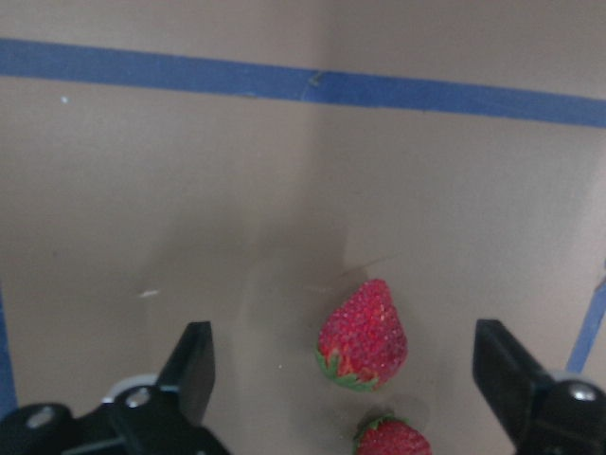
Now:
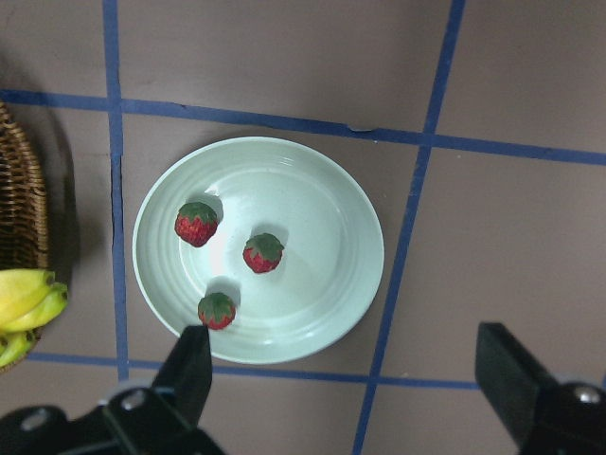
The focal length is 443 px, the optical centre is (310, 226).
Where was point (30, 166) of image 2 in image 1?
out of view
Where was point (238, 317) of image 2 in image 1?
out of view
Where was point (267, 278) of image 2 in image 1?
out of view
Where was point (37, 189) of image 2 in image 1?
out of view
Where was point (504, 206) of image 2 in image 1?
[229, 225]
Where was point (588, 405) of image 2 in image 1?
on the gripper
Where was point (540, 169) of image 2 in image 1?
[299, 126]
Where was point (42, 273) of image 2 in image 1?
out of view
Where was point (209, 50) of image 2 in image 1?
out of view
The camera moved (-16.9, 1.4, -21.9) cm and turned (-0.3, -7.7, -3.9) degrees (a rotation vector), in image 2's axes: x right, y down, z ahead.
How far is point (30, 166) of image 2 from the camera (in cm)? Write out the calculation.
In image 1: out of view, so can't triangulate
Estimated depth ≈ 30.3 cm
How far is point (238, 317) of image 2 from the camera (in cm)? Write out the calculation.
In image 1: out of view, so can't triangulate
Estimated depth ≈ 38.8 cm
